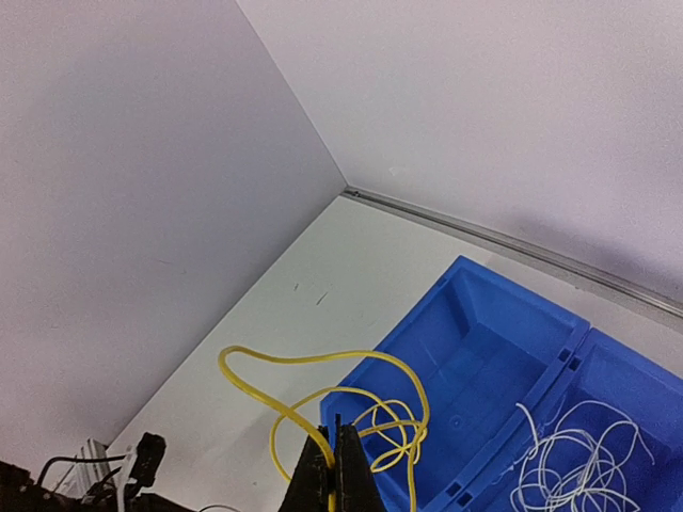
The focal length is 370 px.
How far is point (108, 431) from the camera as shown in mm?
568

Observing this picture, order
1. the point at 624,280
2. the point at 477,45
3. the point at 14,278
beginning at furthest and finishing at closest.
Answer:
1. the point at 14,278
2. the point at 624,280
3. the point at 477,45

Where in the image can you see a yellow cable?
[319, 357]

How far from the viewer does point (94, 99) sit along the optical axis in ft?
1.342

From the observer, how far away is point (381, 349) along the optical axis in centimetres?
33.5

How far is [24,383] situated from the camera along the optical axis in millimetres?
441

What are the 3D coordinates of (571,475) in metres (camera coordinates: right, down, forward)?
(0.228, 0.210, 0.258)

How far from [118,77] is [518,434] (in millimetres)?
622

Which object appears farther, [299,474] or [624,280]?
[624,280]

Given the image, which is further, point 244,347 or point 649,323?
point 244,347

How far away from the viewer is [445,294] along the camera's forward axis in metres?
0.356

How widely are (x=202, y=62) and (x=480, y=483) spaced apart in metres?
0.625

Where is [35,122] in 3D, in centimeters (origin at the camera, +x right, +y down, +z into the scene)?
(-40.9, -18.5, 36.3)

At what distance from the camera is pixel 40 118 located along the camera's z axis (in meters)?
0.367

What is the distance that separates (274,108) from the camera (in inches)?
23.55

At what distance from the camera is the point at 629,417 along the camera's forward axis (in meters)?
0.257

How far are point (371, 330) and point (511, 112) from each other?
324mm

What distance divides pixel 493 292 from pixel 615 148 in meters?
0.188
